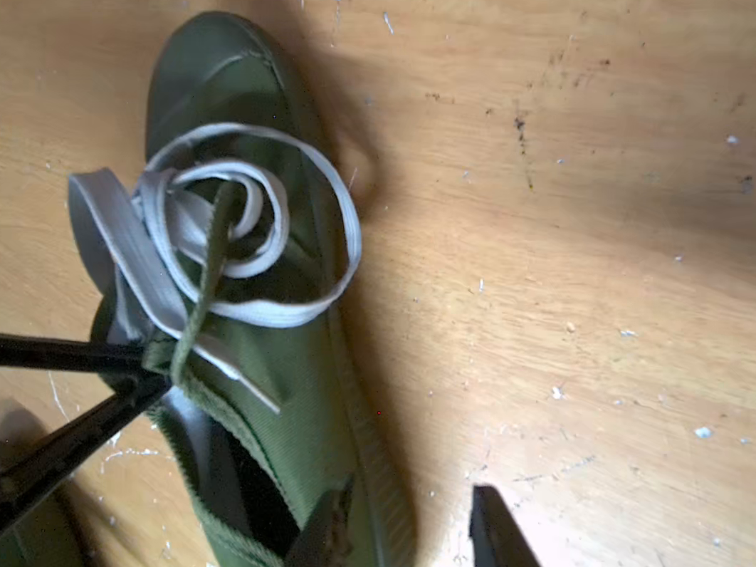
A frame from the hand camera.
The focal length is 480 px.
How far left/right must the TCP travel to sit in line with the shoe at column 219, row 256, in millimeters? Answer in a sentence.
The sideways correction needed to align the end effector with the shoe at column 219, row 256 is 58 mm left.

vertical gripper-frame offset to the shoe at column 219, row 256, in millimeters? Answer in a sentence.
In the wrist view, the vertical jog that puts the tool tip in line with the shoe at column 219, row 256 is 14 mm up.

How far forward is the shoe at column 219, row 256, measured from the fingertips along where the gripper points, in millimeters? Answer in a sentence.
The along-axis distance from the fingertips to the shoe at column 219, row 256 works out to 75 mm.

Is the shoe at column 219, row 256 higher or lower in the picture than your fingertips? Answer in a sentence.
In the picture, the shoe at column 219, row 256 appears higher than the fingertips.

